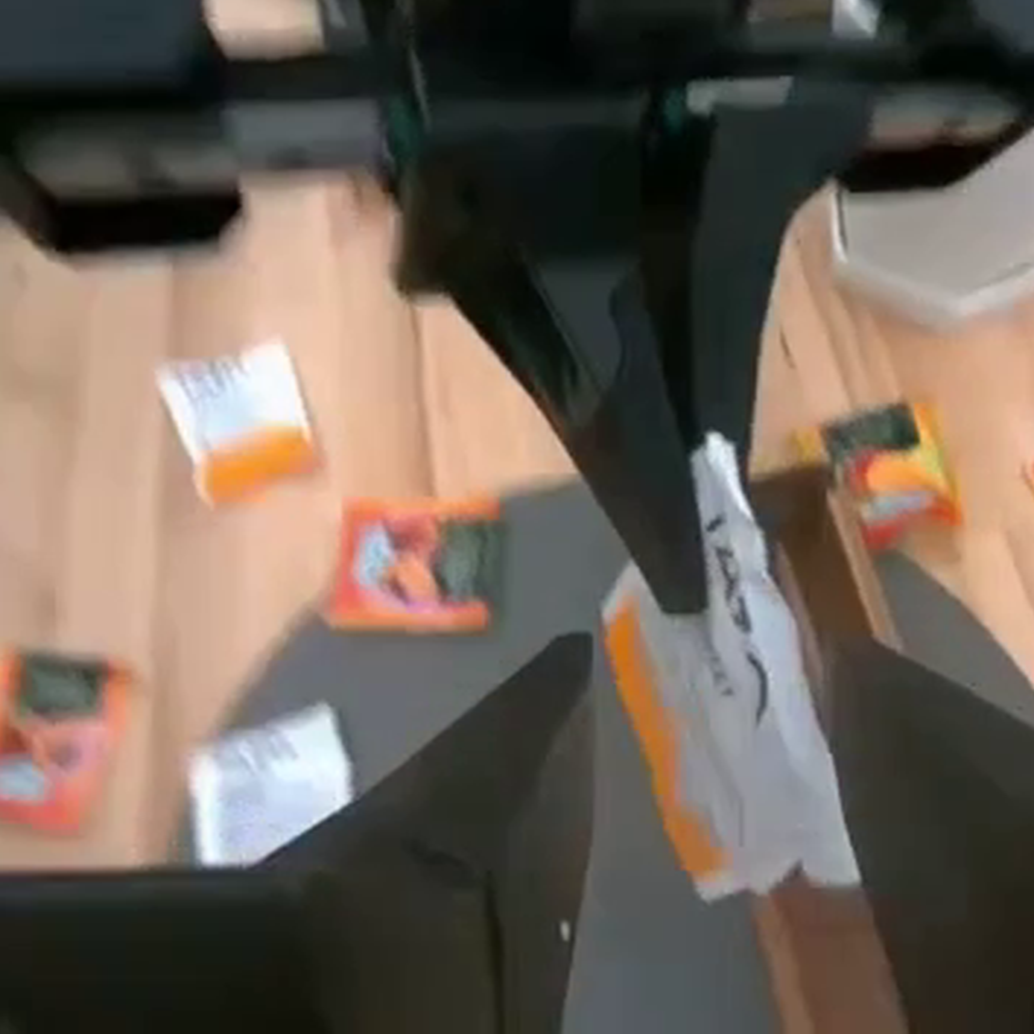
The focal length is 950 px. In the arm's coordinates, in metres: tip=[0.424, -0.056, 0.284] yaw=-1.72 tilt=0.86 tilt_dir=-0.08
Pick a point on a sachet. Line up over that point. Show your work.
Sachet: at (725, 699)
Where the gripper would land: (722, 763)
Offset right in the picture: about 0.002 m
Offset up in the picture: about 0.009 m
Picture right, in the arm's axes = (cos(yaw), sin(yaw)) = (cos(-1.72), sin(-1.72)) = (-0.149, -0.989)
Picture up, in the arm's axes = (-sin(yaw), cos(yaw)) = (0.989, -0.149)
Move = offset right * picture right + offset up * picture up = 0.002 * (-0.149, -0.989) + 0.009 * (0.989, -0.149) = (0.009, -0.003) m
Target = tip + move = (0.424, -0.056) + (0.009, -0.003) = (0.433, -0.059) m
Distance to move = sqrt(0.009^2 + (-0.003)^2) = 0.009 m
Lined up to begin with (within 0.02 m)? 0.009 < 0.02, so yes
